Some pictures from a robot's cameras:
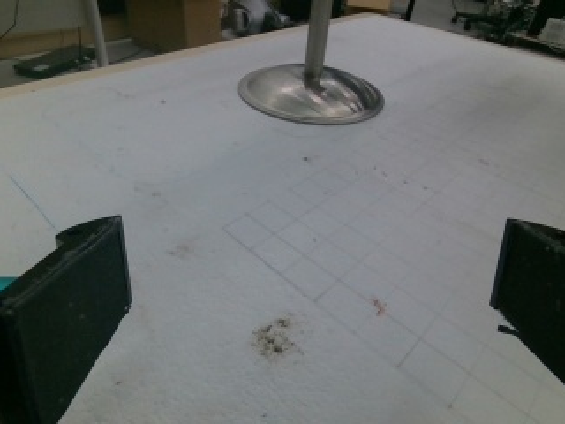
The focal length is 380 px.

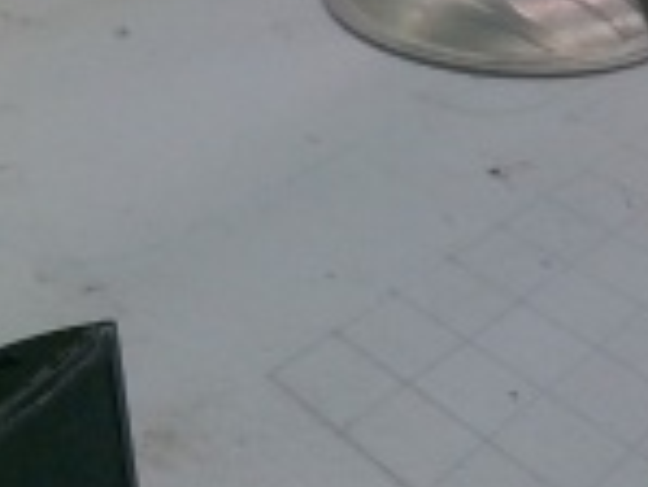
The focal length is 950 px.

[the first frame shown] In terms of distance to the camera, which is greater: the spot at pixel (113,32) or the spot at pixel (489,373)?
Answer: spot at pixel (113,32)
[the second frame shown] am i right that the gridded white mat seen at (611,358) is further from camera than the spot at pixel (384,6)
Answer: no
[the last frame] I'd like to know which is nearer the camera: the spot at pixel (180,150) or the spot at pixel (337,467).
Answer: spot at pixel (337,467)
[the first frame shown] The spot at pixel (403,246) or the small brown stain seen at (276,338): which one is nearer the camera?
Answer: small brown stain seen at (276,338)
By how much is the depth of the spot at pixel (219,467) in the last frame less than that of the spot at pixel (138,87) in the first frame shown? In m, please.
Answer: 0.180
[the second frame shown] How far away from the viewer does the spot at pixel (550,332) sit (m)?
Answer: 0.221
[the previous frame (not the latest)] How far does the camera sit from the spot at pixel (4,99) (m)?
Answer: 0.334
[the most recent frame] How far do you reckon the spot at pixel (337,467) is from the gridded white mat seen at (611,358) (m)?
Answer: 0.069
